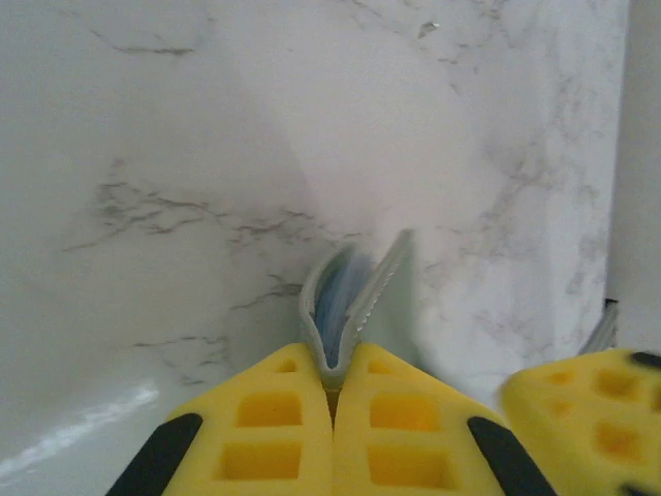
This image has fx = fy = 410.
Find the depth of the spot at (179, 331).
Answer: 10.8 centimeters
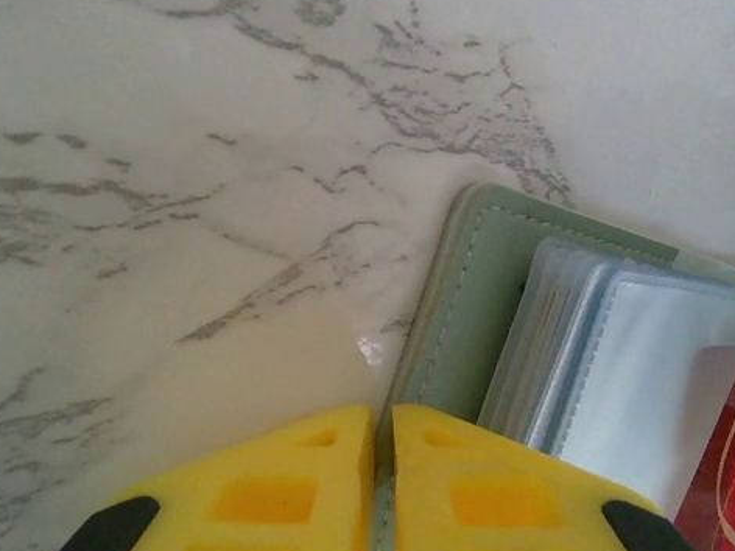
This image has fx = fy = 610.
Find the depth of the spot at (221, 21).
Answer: 6.3 centimeters
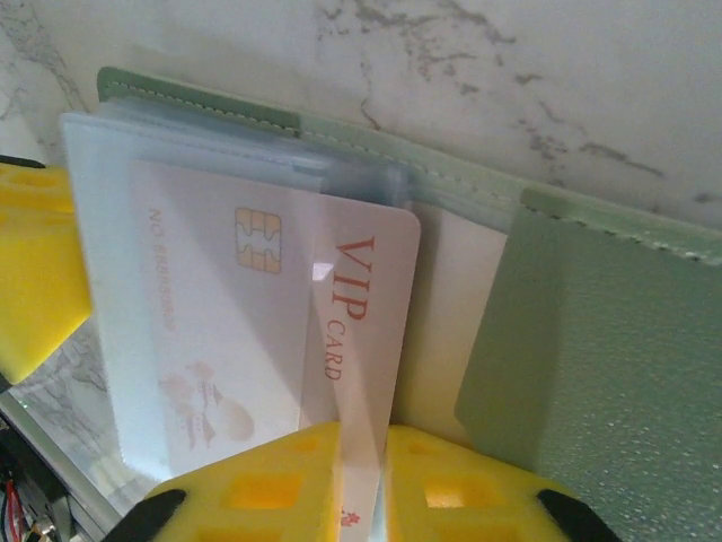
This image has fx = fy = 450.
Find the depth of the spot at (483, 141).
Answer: 6.5 centimeters
